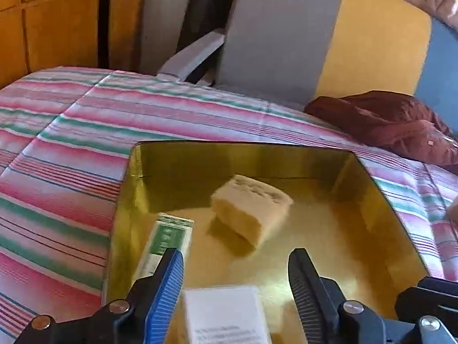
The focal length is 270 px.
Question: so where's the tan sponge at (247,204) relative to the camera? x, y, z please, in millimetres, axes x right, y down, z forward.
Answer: (11, 22, 258)

